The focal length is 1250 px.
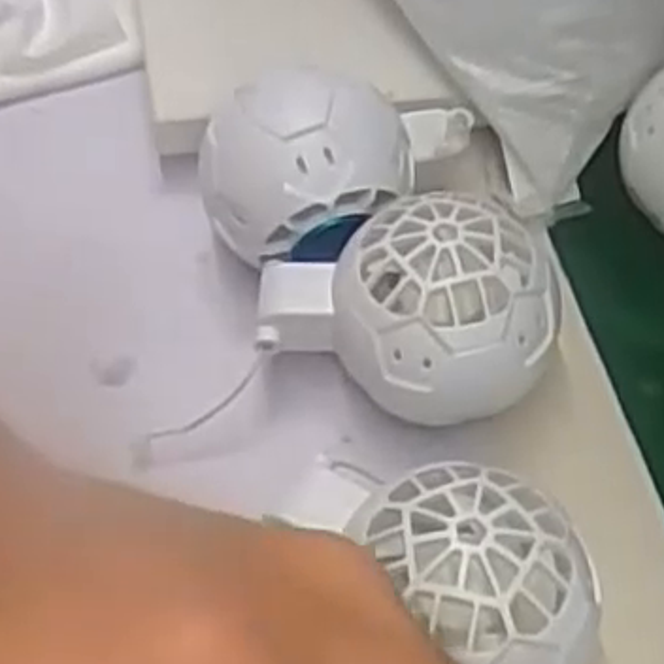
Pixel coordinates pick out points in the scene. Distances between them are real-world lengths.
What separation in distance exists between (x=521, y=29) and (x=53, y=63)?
0.17 metres

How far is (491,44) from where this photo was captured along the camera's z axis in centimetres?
38.4

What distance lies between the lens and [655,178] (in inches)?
15.26

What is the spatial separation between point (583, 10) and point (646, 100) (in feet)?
0.13

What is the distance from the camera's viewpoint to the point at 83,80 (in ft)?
1.45

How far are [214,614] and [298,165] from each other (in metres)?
0.22

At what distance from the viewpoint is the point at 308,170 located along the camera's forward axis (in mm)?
347

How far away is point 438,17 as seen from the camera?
389mm

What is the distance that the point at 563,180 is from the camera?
1.318 ft

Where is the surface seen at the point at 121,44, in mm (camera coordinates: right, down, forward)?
(-76, -104, 446)

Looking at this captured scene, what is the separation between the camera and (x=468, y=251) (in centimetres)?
32.9

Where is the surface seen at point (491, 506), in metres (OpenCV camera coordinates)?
(0.036, 0.039, 0.288)

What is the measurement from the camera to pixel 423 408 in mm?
347

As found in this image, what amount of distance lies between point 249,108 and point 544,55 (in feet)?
0.31

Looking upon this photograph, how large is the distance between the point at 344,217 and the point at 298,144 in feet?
0.08

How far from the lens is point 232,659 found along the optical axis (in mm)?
137

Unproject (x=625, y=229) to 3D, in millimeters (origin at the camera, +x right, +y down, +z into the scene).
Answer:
(97, -35, 416)

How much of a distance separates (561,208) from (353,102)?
8.7 cm
